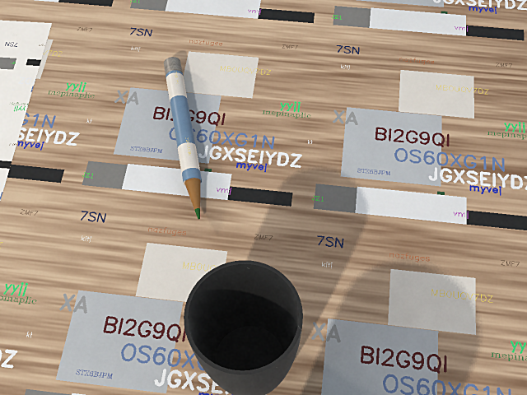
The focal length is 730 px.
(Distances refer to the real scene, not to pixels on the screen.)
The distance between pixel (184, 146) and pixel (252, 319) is 138 millimeters.
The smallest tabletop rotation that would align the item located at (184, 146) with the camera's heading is 9 deg.
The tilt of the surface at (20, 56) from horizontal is 0 deg.
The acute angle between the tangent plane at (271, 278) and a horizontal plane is 89 deg.
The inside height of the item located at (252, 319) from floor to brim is 88 millimeters.
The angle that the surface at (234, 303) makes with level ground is 84 deg.
